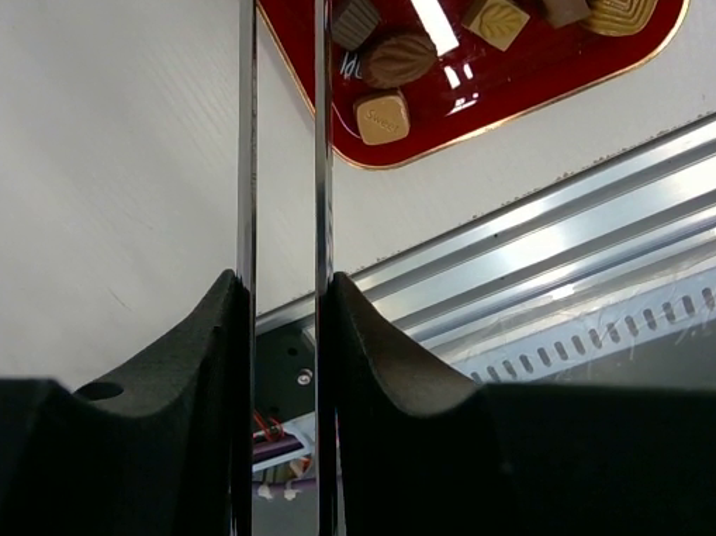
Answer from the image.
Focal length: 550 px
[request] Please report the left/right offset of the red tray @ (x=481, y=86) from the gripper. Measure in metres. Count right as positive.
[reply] 0.094
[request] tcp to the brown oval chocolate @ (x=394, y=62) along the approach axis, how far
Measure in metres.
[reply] 0.131
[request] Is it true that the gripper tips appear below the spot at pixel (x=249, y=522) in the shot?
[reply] no
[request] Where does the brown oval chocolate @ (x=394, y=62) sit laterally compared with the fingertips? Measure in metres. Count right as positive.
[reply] 0.048
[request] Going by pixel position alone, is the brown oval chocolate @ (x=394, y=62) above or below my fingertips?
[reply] above
